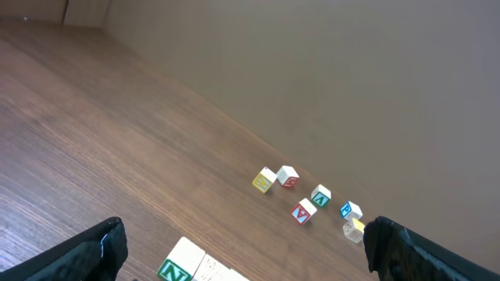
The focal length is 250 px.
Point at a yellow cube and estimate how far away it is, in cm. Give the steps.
Pixel: (264, 179)
Endpoints: (258, 188), (271, 171)
Size in pixels = sqrt((271 - 258)^2 + (188 - 171)^2) = 21 px
True size ≈ 3.8 cm
Distance from the camera = focal length * true size / size in pixels = 250 * 3.8 / 21 = 45.2 cm
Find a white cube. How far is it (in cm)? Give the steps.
Pixel: (353, 227)
Endpoints: (348, 238), (360, 221)
Size in pixels = sqrt((360 - 348)^2 + (238 - 221)^2) = 21 px
True size ≈ 4.1 cm
Distance from the camera = focal length * true size / size in pixels = 250 * 4.1 / 21 = 48.8 cm
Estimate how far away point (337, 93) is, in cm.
56.0
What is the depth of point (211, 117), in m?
0.58
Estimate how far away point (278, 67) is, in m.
0.57
